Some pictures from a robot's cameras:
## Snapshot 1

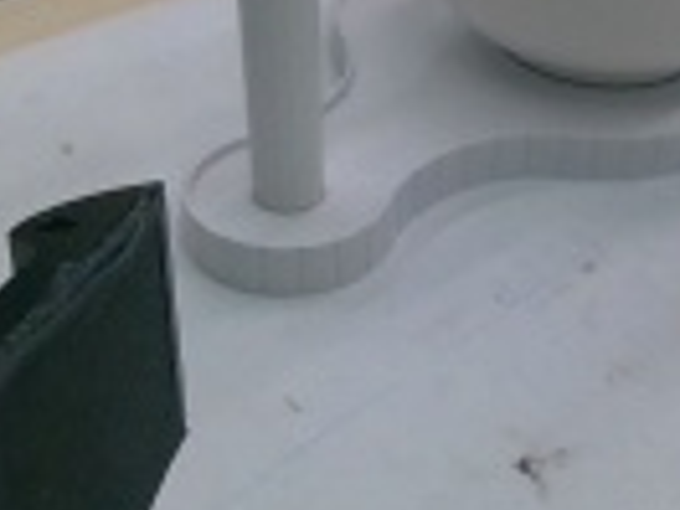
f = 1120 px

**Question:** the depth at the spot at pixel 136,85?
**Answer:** 38.8 cm

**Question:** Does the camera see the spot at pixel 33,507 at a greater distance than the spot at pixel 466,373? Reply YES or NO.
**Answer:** NO

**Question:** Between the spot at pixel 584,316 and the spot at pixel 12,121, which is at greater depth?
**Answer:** The spot at pixel 12,121

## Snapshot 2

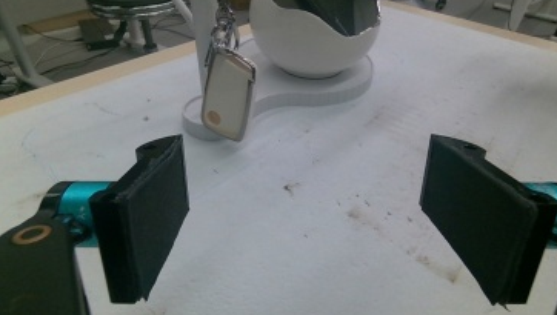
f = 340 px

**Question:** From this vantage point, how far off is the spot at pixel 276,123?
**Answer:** 31.5 cm

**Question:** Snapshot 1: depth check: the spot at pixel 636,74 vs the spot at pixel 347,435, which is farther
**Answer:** The spot at pixel 636,74

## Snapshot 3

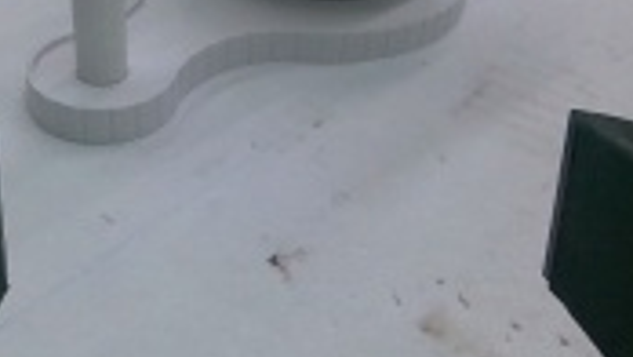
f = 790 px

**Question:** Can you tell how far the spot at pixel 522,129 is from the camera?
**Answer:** 32.8 cm

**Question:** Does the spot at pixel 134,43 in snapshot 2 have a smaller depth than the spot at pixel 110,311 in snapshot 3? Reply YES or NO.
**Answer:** NO

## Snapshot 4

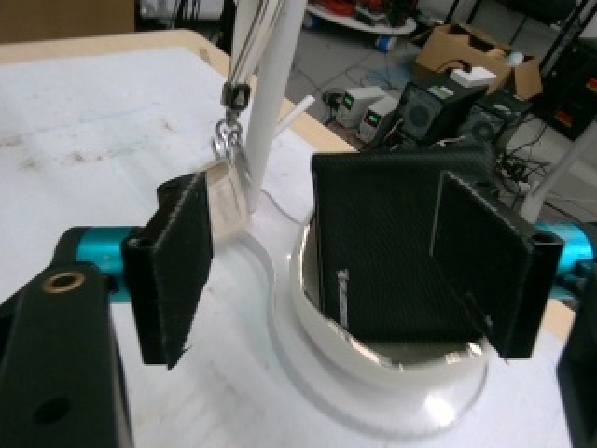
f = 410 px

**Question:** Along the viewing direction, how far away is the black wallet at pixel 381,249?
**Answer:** 22.7 cm

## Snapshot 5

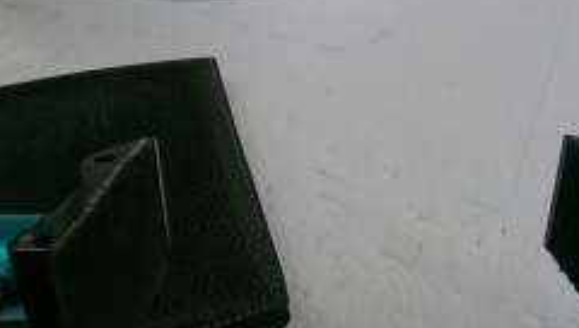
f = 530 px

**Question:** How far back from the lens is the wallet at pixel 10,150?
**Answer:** 17.0 cm

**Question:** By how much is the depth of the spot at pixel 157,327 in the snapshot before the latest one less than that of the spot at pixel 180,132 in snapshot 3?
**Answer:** 22.1 cm

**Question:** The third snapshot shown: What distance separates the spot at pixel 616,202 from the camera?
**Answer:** 9.8 cm

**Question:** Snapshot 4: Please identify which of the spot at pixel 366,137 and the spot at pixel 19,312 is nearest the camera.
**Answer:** The spot at pixel 19,312

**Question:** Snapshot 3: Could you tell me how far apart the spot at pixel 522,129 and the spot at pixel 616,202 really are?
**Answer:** 23.6 cm

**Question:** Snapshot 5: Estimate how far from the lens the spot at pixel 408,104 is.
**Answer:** 20.8 cm

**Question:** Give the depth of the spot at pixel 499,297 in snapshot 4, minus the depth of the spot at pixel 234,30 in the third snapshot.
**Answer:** -24.9 cm

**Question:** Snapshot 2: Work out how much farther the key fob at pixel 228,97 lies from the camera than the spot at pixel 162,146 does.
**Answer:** 16.5 cm

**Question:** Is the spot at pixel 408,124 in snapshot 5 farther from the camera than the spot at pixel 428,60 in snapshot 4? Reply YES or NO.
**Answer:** NO

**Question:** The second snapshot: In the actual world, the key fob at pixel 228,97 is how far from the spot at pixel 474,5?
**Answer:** 332.7 cm

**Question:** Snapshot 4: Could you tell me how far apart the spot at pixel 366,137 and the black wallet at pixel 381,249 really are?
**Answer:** 155.9 cm

